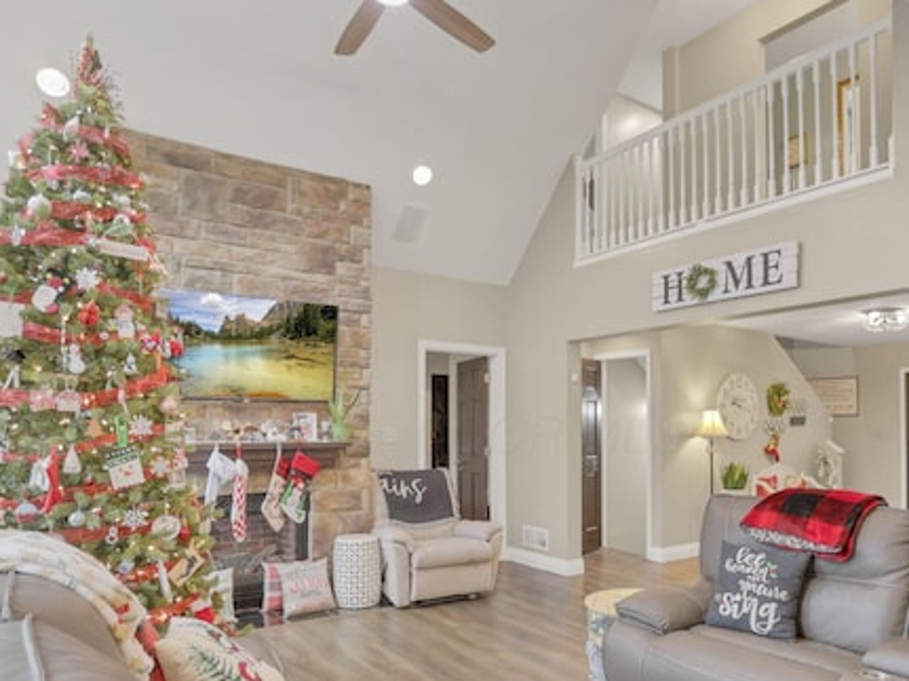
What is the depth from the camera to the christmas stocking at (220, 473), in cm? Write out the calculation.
Opposite edges: (227, 455), (204, 502)
Real span parallel to the image plane ≈ 34.6 cm
Span in the image = √((227 - 204)² + (502 - 455)²) = 52 px
Focal length ≈ 640 px
Distance from the camera = focal length × real span / span in the image = 640 × 34.6 / 52 = 425.8 cm
